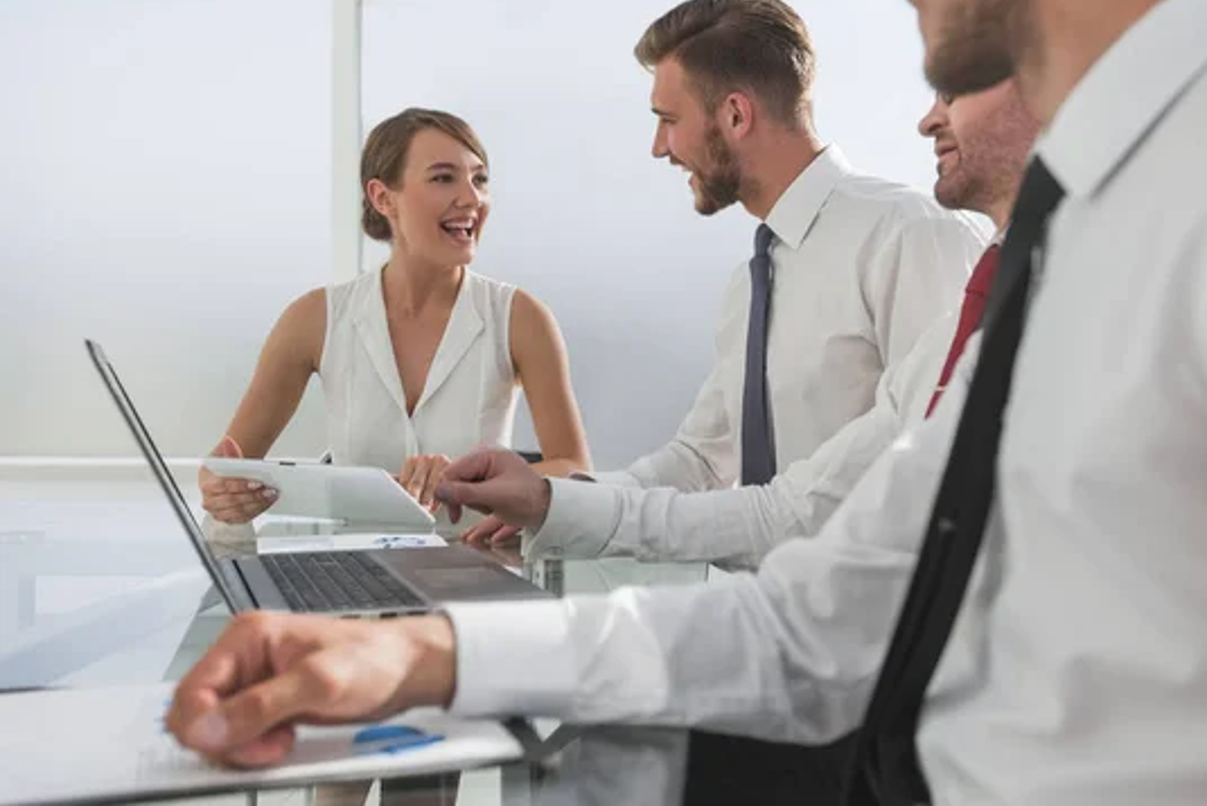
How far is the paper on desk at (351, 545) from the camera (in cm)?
210.9
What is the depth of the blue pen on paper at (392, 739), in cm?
96.1
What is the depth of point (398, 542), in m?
2.10
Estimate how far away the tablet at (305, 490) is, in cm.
225.6
